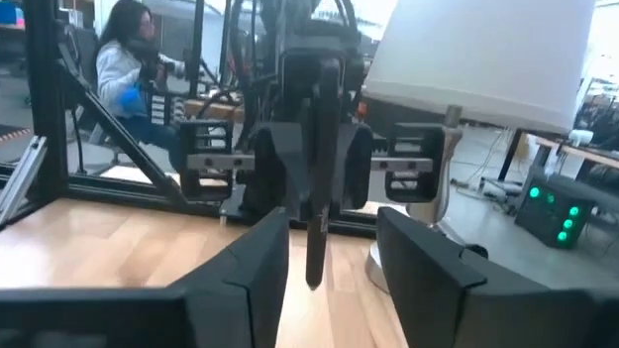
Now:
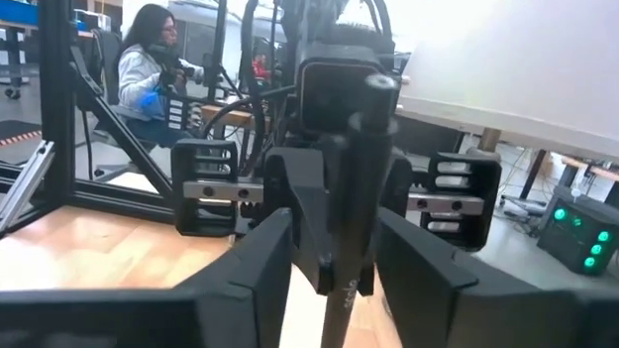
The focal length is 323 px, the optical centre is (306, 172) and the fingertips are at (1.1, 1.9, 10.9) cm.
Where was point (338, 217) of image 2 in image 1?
[311, 162]
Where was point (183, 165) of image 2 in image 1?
[186, 141]
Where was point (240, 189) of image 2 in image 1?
[235, 159]
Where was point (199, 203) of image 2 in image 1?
[200, 174]
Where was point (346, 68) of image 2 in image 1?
[318, 57]
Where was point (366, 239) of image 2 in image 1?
[332, 178]
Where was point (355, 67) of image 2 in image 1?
[323, 55]
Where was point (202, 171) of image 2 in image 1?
[202, 146]
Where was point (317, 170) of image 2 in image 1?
[297, 139]
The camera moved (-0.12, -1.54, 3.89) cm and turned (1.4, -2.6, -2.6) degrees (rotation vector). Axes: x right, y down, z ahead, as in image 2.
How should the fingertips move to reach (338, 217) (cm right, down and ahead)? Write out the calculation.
Match in image 1: (311, 162)
Lens distortion: small
Corrected for the turn = (311, 162) rotated by (-1.4, 2.6, 2.6) degrees = (326, 170)
Shift in y = 170 - 217 = -47 px
Pixels from centre = 170 - 172 = -2 px
Depth = (focal length * move down - pixels from centre * move ahead) / shift = (323 * (-1.54) - (-2) * 3.89) / (-47) = (-497.42 - (-7.78)) / (-47) = -489.64 / (-47) = 10.4 cm
Right of the camera = (x - centre x) * depth / focal length = (338 - 306) * 10.4 / 323 = 1.0 cm
Down from the camera = (y - centre y) * depth / focal length = (217 - 172) * 10.4 / 323 = 1.4 cm
From the fingertips = (right, down, depth) - fingertips = (1.0, 1.4, 10.4) - (1.1, 1.9, 10.9) = (-0.1, -0.5, -0.5) cm
Between the fingers? yes
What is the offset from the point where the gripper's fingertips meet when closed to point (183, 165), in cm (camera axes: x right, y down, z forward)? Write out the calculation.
Match in image 1: (186, 141)
Lens distortion: small
Corrected for the turn = (186, 141) rotated by (-1.4, 2.6, 2.6) degrees = (204, 144)
Shift in x = 204 - 183 = 21 px
Pixels from centre = 204 - 306 = -102 px
Depth = (focal length * move right - pixels from centre * move ahead) / shift = (323 * (-0.12) - (-102) * 3.89) / 21 = (-38.76 - (-396.78)) / 21 = 358.02 / 21 = 17.0 cm
Right of the camera = (x - centre x) * depth / focal length = (183 - 306) * 17.0 / 323 = -6.5 cm
Down from the camera = (y - centre y) * depth / focal length = (165 - 172) * 17.0 / 323 = -0.4 cm
From the fingertips = (right, down, depth) - fingertips = (-6.5, -0.4, 17.0) - (1.1, 1.9, 10.9) = (-7.6, -2.3, 6.1) cm
Between the fingers? no
